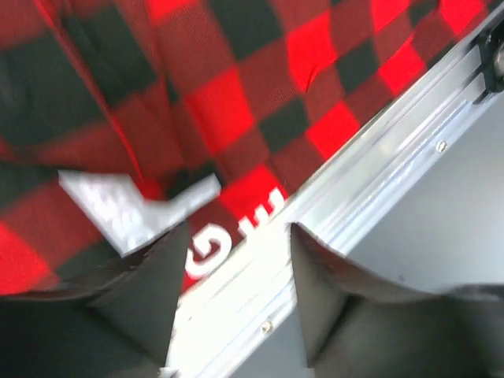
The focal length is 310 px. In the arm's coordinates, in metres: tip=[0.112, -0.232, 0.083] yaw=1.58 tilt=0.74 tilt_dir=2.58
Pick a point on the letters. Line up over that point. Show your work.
Letters: pixel (134, 208)
Going straight down, the gripper lands at: (204, 197)
Error right in the image: about -0.043 m
Error up in the image: about -0.002 m
Image right, in the arm's axes = (cos(yaw), sin(yaw)) = (cos(1.58), sin(1.58)) = (-0.009, 1.000)
Image up, in the arm's axes = (-sin(yaw), cos(yaw)) = (-1.000, -0.009)
Move = error right * image right + error up * image up = -0.043 * (-0.009, 1.000) + (-0.002) * (-1.000, -0.009) = (0.002, -0.043) m
New position = tip + move = (0.112, -0.232) + (0.002, -0.043) = (0.114, -0.275) m
Length of the move = sqrt(0.002^2 + (-0.043)^2) = 0.043 m
Lined up to begin with (within 0.02 m)? 0.043 >= 0.02, so no
